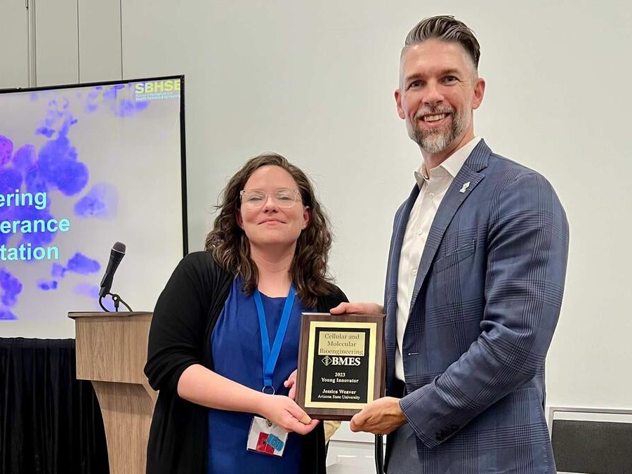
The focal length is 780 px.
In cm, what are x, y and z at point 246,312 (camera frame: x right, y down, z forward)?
(-19, 21, 216)

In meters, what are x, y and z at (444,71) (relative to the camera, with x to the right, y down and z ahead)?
(0.30, -0.38, 1.78)

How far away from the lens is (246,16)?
4823mm

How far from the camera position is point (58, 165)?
4735 mm

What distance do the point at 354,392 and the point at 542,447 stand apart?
44cm

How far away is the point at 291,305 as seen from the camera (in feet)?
7.19

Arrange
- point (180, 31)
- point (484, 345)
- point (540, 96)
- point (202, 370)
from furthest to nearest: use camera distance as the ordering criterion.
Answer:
1. point (180, 31)
2. point (540, 96)
3. point (202, 370)
4. point (484, 345)

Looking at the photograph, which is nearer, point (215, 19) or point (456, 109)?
point (456, 109)

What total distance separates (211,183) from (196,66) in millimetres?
748

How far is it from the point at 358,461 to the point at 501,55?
93.4 inches

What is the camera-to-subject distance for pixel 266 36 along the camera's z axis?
478 cm

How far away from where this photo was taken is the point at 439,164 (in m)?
1.85

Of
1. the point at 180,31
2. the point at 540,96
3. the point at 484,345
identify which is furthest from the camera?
the point at 180,31

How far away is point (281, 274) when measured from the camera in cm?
227

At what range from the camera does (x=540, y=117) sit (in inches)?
164

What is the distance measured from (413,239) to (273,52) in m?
3.17

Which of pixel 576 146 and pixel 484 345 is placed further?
pixel 576 146

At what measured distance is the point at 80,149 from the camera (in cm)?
470

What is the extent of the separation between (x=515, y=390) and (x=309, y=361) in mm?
523

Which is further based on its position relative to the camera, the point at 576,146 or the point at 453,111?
the point at 576,146

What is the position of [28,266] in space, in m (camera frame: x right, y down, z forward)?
(-1.74, 0.18, 4.79)

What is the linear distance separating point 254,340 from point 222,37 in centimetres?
317

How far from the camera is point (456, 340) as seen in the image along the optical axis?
1677mm
